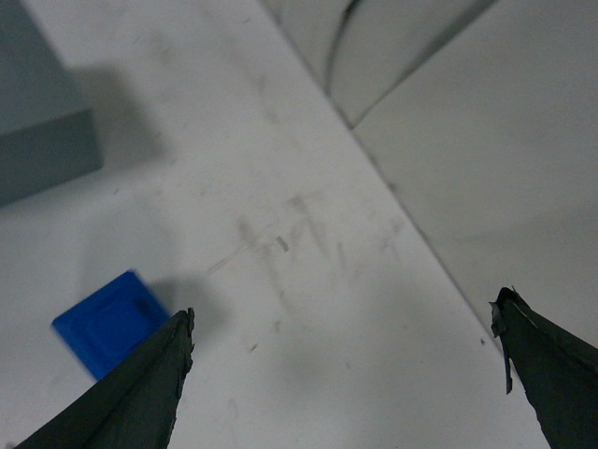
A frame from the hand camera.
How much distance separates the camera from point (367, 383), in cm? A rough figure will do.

31 cm

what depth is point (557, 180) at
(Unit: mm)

233 mm

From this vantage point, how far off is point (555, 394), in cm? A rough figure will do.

8 cm

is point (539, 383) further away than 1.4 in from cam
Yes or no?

yes

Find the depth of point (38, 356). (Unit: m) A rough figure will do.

0.23 m

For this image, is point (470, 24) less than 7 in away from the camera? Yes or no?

no

